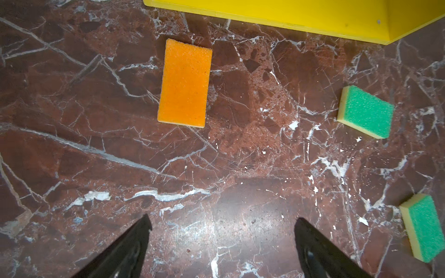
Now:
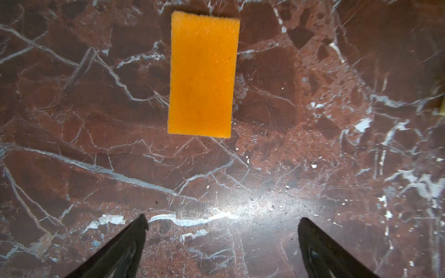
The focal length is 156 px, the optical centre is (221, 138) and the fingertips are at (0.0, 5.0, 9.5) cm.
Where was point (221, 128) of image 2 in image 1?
[198, 119]
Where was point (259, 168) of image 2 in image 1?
[225, 152]
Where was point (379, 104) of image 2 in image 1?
[302, 112]
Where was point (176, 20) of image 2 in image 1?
[169, 44]
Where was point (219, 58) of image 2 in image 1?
[197, 71]
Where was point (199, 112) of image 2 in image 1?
[182, 106]
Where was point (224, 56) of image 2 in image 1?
[201, 71]
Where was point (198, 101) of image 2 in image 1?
[182, 99]
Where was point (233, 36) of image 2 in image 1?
[208, 59]
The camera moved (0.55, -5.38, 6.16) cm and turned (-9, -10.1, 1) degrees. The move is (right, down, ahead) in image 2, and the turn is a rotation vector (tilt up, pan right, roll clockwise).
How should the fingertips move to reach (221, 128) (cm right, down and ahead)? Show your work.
Same point in image 1: (198, 119)
Lens distortion: small
With the camera's turn undone = (198, 119) rotated by (9, 10.1, -1) degrees = (225, 94)
Disparity in y = 94 - 128 = -34 px
Pixels from centre = 94 - 138 = -44 px
Depth = (focal length * move down - pixels from centre * move ahead) / disparity = (156 * (-5.38) - (-44) * 6.16) / (-34) = (-839.28 - (-271.04)) / (-34) = -568.24 / (-34) = 16.7 cm
Right of the camera = (x - centre x) * depth / focal length = (221 - 221) * 16.7 / 156 = 0.0 cm
Down from the camera = (y - centre y) * depth / focal length = (128 - 138) * 16.7 / 156 = -1.1 cm
From the fingertips = (right, down, depth) - fingertips = (0.0, -1.1, 16.7) - (0.0, 5.0, 9.5) = (0.0, -6.1, 7.2) cm
Between the fingers? no
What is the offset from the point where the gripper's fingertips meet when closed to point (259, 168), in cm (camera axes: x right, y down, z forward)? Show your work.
Same point in image 1: (225, 152)
Lens distortion: small
With the camera's turn undone = (225, 152) rotated by (9, 10.1, -1) degrees = (253, 127)
Disparity in y = 127 - 168 = -41 px
Pixels from centre = 127 - 138 = -11 px
Depth = (focal length * move down - pixels from centre * move ahead) / disparity = (156 * (-5.38) - (-11) * 6.16) / (-41) = (-839.28 - (-67.76)) / (-41) = -771.52 / (-41) = 18.8 cm
Right of the camera ~ 4.6 cm
Down from the camera ~ 3.4 cm
From the fingertips = (right, down, depth) - fingertips = (4.6, 3.4, 18.8) - (0.0, 5.0, 9.5) = (4.6, -1.6, 9.3) cm
Between the fingers? no
